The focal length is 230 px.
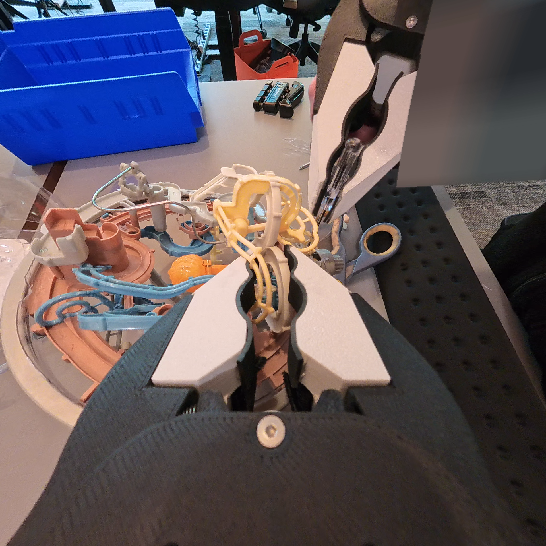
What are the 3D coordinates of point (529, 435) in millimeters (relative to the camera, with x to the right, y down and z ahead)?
(209, 133, 187)

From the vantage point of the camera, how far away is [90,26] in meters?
0.376

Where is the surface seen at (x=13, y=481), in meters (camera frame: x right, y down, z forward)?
(-0.219, 0.175, 0.193)

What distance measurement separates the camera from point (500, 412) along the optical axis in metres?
0.195

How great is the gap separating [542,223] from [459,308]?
0.132 m

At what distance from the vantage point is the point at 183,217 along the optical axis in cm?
20.9

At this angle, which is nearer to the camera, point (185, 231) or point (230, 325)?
point (230, 325)

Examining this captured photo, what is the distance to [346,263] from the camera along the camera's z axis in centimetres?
28.6

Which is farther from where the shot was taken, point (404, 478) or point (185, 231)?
point (185, 231)

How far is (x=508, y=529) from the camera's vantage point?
0.040m

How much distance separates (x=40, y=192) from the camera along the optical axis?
338mm

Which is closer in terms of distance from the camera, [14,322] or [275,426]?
[275,426]

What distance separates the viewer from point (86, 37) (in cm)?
38.4

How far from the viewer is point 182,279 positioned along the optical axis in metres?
0.161

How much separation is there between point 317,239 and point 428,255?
18.4 cm

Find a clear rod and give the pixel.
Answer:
(339, 177)

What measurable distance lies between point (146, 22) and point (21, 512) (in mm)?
647

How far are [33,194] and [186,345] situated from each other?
439 millimetres
